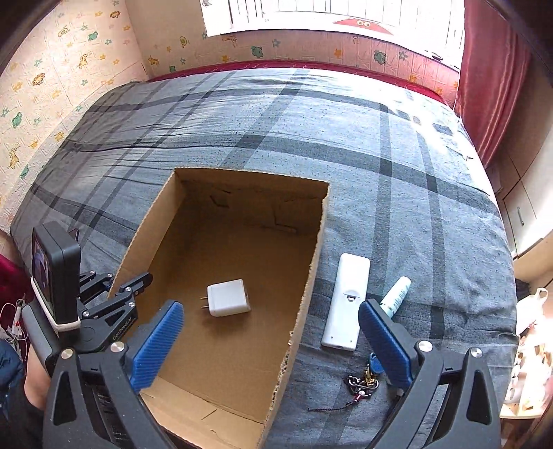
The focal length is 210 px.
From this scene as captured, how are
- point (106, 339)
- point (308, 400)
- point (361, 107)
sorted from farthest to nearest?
point (361, 107), point (308, 400), point (106, 339)

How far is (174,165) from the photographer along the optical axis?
1.474ft

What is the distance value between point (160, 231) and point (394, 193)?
397mm

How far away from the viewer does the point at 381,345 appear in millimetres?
84

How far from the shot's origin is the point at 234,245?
1.061 ft

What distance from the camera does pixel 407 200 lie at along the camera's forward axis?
33.8 centimetres

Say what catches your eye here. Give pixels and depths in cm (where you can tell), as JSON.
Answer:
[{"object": "blue tag", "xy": [375, 363]}, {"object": "long white remote control", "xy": [344, 300], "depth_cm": 25.8}]

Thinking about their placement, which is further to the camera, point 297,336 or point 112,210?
point 112,210

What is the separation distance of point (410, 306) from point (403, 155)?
0.345 meters

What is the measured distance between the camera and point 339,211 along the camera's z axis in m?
0.335

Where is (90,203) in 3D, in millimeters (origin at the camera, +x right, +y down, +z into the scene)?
(-505, -101, 424)

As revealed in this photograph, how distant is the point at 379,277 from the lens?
27.8cm

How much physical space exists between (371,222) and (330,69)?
927 mm

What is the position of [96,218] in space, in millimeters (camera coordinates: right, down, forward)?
(-439, -55, 397)

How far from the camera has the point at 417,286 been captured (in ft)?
0.849

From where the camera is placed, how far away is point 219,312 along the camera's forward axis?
25.2 cm

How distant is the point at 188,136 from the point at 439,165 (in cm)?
66.0
